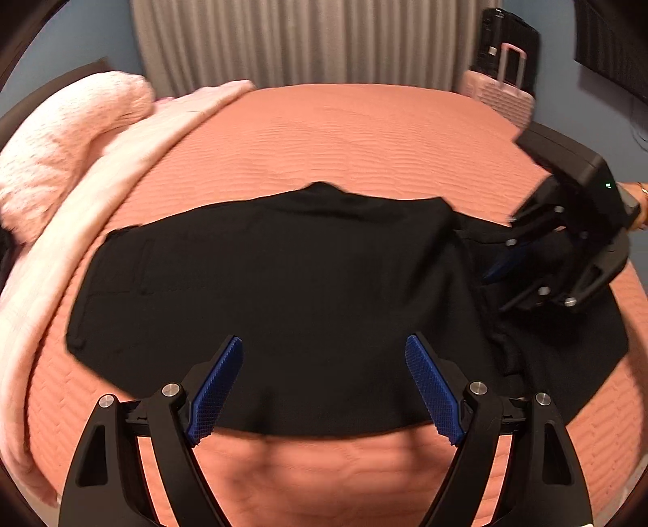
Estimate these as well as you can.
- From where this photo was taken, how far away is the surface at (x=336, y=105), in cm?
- 58.4 cm
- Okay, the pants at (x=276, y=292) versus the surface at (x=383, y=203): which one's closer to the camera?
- the pants at (x=276, y=292)
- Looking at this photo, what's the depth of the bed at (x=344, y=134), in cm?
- 42.1 cm
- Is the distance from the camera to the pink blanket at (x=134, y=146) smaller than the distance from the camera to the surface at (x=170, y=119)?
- yes
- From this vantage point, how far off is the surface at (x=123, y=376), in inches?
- 5.7 in
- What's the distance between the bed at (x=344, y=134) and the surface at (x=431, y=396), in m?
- 0.458 m
